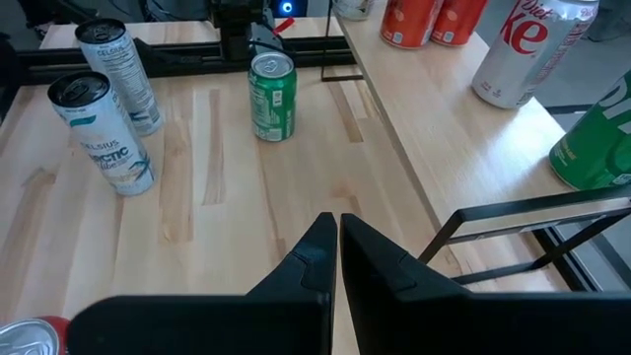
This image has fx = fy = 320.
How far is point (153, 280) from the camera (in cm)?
36.0
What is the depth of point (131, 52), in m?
0.392
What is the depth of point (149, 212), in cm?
41.0
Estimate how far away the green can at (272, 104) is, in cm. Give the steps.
Real span ≈ 12.6 cm
Edge pixels: (272, 51), (272, 141)
Span in the image = 141 − 51 = 90 px
Depth = focal length × real span ÷ span in the image = 320 × 12.6 ÷ 90 = 44.8 cm
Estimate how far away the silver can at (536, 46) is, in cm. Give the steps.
Real span ≈ 6.2 cm
Edge pixels: (506, 23), (557, 63)
Span in the image = √((557 − 506)² + (63 − 23)²) = 65 px
Depth = focal length × real span ÷ span in the image = 320 × 6.2 ÷ 65 = 30.5 cm
